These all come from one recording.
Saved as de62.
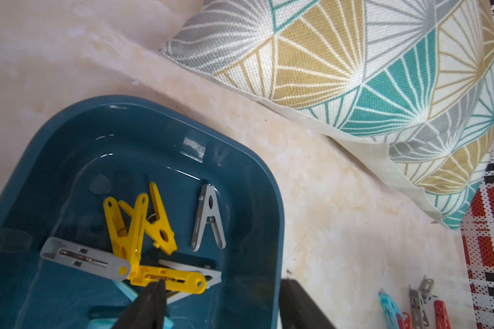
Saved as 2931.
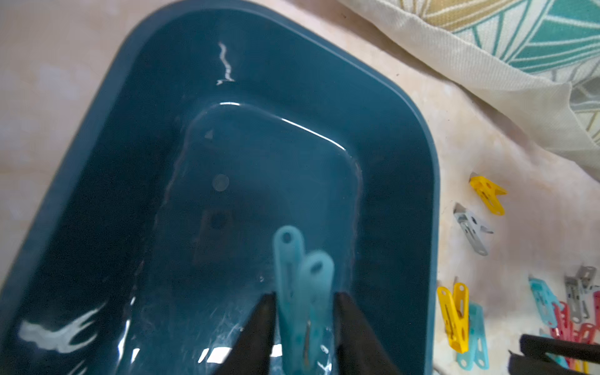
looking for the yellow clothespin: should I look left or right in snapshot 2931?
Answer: Right
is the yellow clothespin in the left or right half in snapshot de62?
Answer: Left
